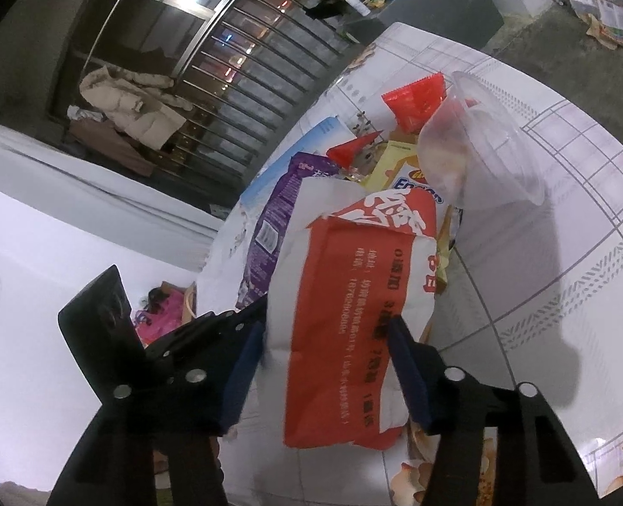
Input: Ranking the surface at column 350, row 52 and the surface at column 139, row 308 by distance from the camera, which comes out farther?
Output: The surface at column 350, row 52.
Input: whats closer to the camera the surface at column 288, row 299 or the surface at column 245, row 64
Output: The surface at column 288, row 299.
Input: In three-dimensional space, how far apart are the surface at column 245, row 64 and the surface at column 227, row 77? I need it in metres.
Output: 0.18m.
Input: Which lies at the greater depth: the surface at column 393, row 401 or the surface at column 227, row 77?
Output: The surface at column 227, row 77.
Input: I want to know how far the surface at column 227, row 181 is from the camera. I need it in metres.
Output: 2.59m.
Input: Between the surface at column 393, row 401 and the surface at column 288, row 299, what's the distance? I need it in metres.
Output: 0.08m.
